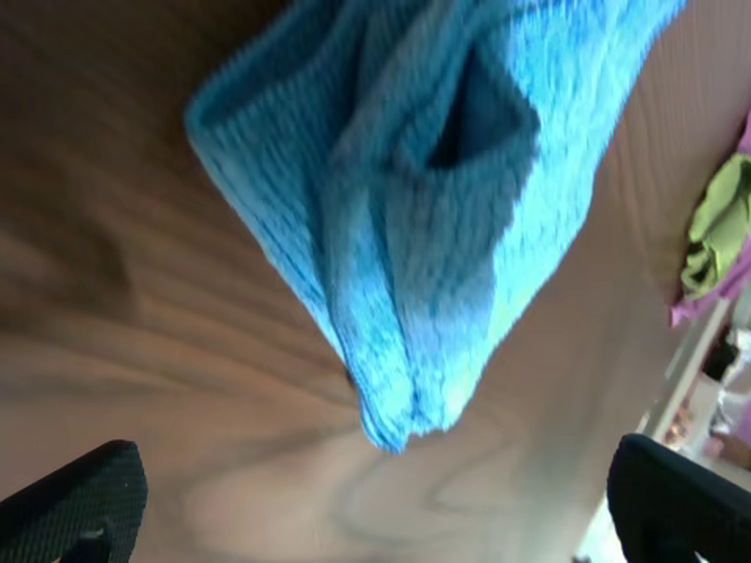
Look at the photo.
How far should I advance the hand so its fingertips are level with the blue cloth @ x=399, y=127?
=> 1.1 inches
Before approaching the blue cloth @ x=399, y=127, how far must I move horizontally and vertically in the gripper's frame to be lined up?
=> right by 0.3 inches and up by 2.2 inches
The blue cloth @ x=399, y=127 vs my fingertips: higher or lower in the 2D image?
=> higher
